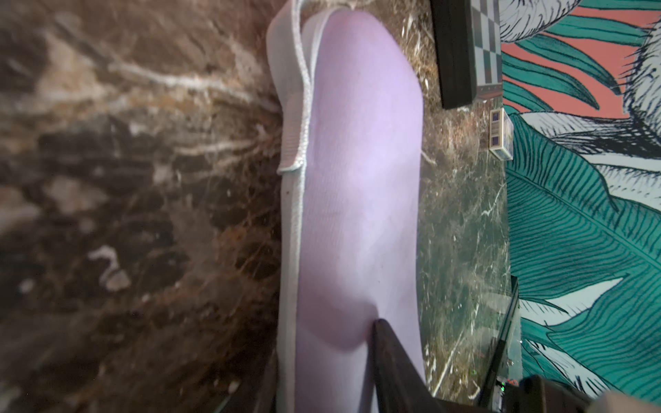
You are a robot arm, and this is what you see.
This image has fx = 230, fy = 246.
Prompt: How far does the hand need to go straight ahead to be even with the checkered board at (x=483, y=46)?
Response: The remaining forward travel before the fingers are even with the checkered board at (x=483, y=46) is 220 mm.

Prompt: Where do I need to move, side to side and up and down, to be pointing at the checkered board at (x=483, y=46)?
Response: Relative to where the gripper currently aims, the checkered board at (x=483, y=46) lies 165 mm right and 113 mm up.

